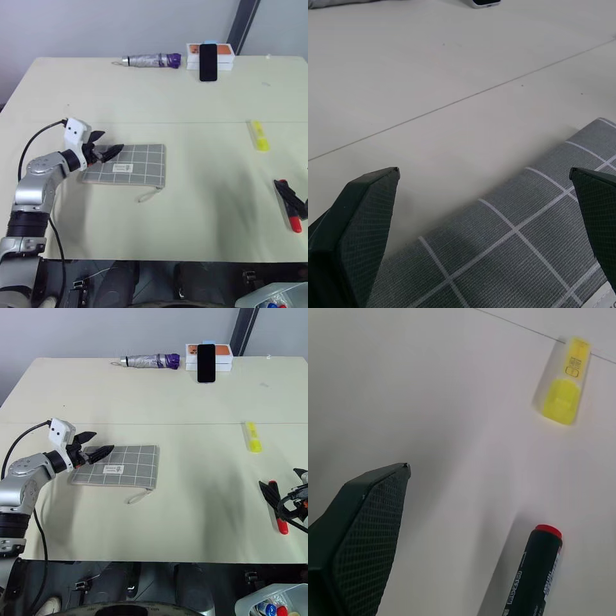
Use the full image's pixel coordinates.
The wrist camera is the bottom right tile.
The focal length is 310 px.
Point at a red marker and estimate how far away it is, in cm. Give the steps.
Pixel: (527, 589)
Edge pixels: (515, 578), (549, 588)
Span in the image = √((549 − 515)² + (588 − 578)²) = 35 px
True span ≈ 1.9 cm
Distance = focal length × true span ÷ span in the image = 310 × 1.9 ÷ 35 = 16.8 cm
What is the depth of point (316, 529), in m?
0.061
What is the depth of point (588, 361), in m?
0.325
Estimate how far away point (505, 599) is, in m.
0.168
